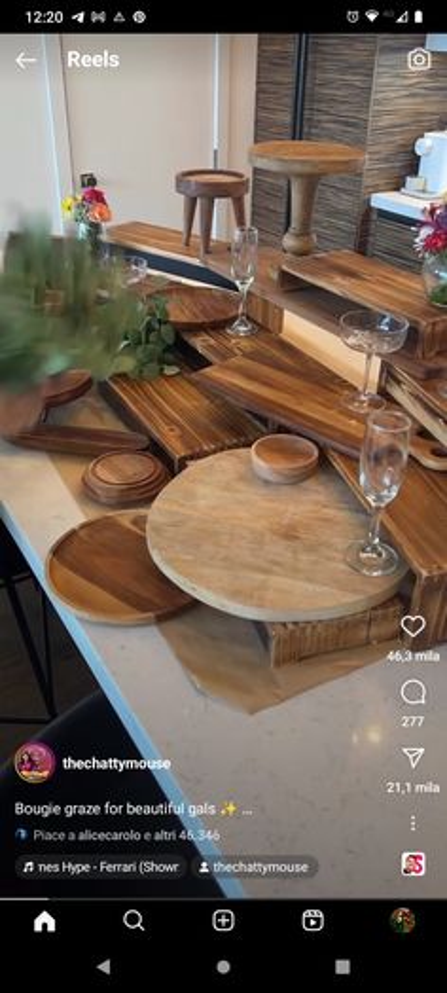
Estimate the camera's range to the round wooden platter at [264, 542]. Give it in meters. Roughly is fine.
I'd say 1.3 m.
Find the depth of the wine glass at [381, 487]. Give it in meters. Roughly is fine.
Its depth is about 1.2 m.
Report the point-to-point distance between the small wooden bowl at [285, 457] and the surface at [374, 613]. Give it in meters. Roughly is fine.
About 0.3 m apart.
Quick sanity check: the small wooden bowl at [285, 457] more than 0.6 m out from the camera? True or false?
True
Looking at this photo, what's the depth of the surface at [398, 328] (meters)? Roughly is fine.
The camera is 1.4 m from the surface at [398, 328].
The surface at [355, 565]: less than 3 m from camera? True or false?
True
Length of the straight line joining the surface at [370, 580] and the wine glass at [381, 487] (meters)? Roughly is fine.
About 0.1 m.
